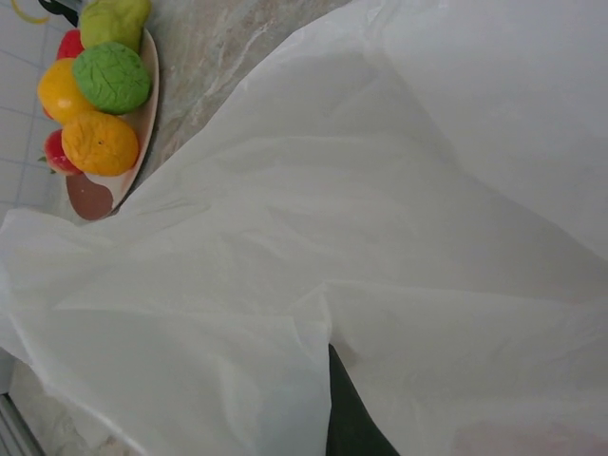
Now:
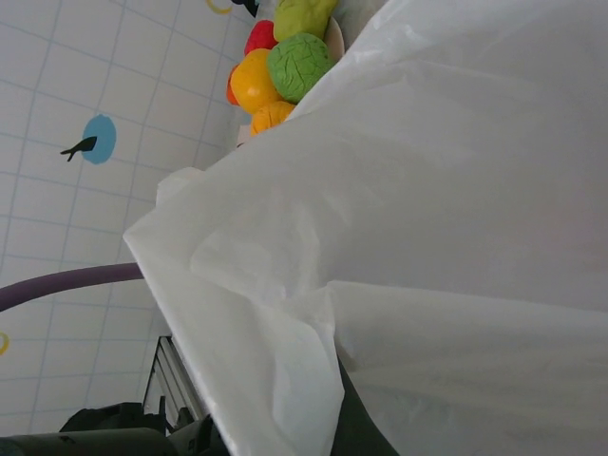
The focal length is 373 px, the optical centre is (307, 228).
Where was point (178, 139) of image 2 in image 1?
out of view
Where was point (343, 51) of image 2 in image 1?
[157, 63]
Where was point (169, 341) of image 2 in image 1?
[7, 397]
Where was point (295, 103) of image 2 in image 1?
[110, 112]
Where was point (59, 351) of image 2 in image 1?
out of view
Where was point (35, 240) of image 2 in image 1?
out of view
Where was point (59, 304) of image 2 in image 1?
out of view
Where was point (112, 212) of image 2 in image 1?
out of view
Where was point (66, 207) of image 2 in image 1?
out of view
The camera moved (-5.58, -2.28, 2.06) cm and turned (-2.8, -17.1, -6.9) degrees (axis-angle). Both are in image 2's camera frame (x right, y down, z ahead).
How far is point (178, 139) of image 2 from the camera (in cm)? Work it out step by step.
Match in image 1: out of view, so can't triangulate
Estimated depth ≈ 70.2 cm
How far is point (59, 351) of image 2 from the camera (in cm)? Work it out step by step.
Match in image 1: out of view, so can't triangulate
Estimated depth ≈ 67.5 cm
